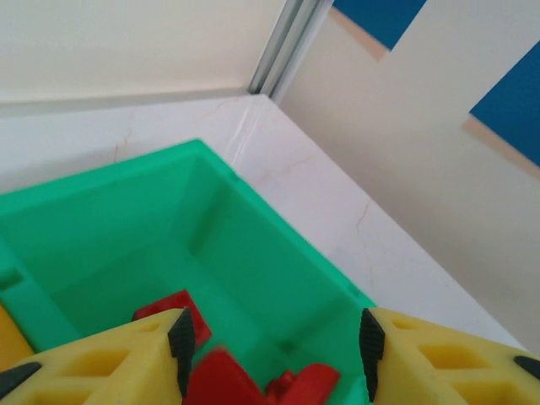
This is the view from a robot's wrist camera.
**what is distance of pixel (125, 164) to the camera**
Looks like 16 centimeters.

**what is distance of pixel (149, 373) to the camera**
Looks like 6 centimeters.

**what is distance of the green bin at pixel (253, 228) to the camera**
Looks like 19 centimeters.

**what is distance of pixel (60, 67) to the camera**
Looks like 28 centimeters.

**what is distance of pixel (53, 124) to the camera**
Looks like 26 centimeters.

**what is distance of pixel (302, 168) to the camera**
Looks like 37 centimeters.

